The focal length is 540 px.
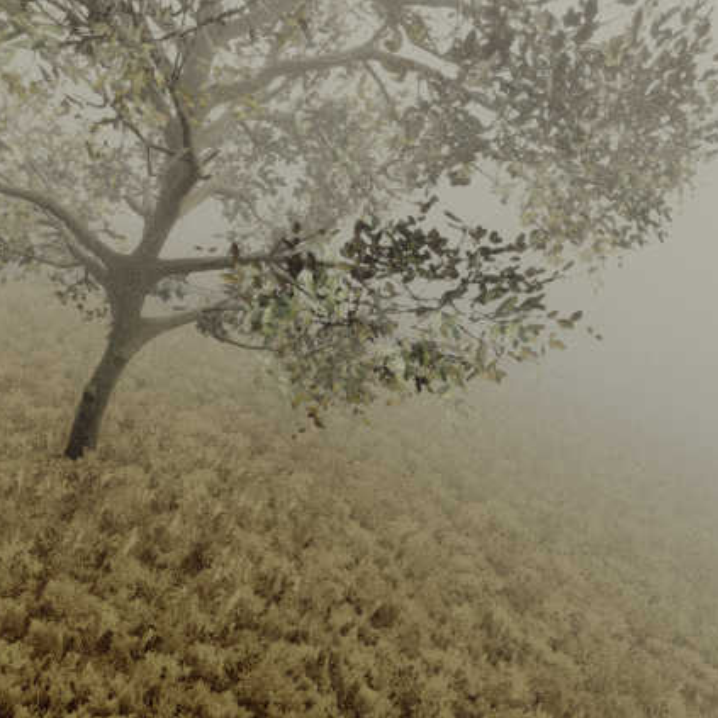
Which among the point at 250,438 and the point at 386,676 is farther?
the point at 250,438

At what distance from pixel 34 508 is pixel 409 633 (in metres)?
5.76

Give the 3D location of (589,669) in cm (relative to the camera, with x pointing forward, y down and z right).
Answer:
(902, 503, 369)

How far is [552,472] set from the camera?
65.9ft

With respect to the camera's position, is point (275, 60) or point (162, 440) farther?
point (162, 440)

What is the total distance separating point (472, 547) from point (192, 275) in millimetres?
27595

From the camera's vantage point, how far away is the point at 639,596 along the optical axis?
12.8 meters

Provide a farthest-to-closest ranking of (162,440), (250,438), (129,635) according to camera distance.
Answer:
(250,438) > (162,440) > (129,635)

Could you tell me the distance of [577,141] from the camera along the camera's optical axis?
6.72 m

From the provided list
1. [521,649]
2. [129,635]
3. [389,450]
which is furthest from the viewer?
[389,450]

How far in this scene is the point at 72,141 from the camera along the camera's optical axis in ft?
37.5

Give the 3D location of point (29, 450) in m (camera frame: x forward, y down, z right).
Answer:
(8.72, 1.55, -5.55)

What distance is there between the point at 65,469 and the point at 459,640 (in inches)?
268

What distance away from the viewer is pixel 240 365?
1842 centimetres

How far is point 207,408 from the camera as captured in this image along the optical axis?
42.6 feet

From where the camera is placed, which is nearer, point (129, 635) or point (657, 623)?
point (129, 635)

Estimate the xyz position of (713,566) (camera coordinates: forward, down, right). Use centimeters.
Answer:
(1599, 584, 989)

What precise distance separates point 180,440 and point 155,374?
12.5ft

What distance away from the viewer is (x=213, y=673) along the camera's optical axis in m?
6.21

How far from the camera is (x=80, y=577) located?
677 cm
